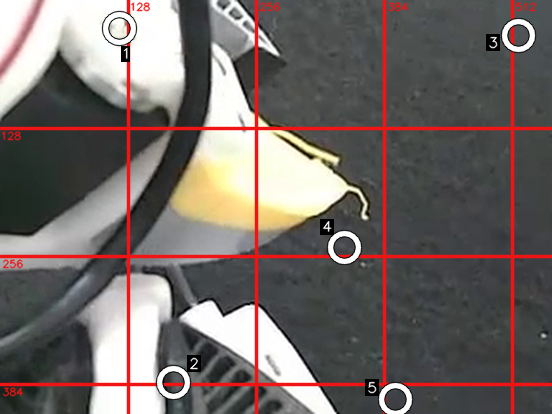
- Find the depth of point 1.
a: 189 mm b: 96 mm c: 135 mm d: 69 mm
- b
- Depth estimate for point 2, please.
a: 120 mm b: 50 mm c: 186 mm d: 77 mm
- a
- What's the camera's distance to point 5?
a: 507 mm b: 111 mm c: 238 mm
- c
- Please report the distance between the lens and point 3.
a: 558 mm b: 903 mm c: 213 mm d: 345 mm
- d
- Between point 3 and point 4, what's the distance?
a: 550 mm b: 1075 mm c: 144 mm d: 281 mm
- c
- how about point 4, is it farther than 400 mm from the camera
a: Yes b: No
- b
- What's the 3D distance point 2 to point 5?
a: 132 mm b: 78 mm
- a
